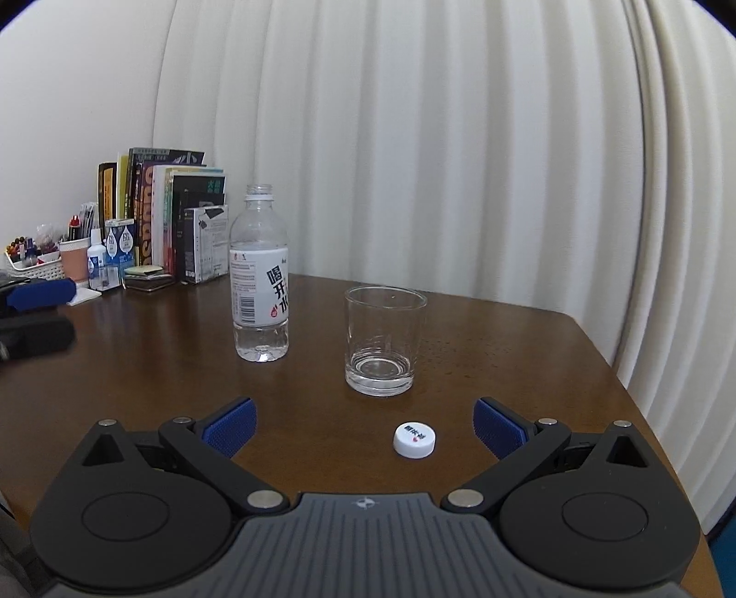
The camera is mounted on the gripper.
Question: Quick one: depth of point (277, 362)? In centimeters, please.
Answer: 34.9cm

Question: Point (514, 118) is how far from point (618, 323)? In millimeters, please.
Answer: 455mm

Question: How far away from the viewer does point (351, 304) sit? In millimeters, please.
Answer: 289mm

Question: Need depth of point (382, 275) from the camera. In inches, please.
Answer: 29.1in

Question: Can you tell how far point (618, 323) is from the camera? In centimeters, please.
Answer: 55.6cm

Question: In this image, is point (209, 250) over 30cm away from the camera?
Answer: yes

